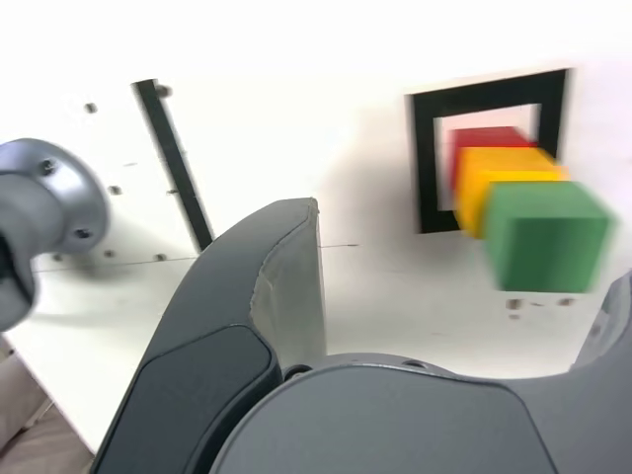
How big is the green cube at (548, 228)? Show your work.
Physical size ≈ 5.2 cm
Opposite edges: (548, 182), (548, 291)
Size in the image = 291 - 182 = 109 px
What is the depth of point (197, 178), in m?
0.307
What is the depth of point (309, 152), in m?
0.284
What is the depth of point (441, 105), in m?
0.255
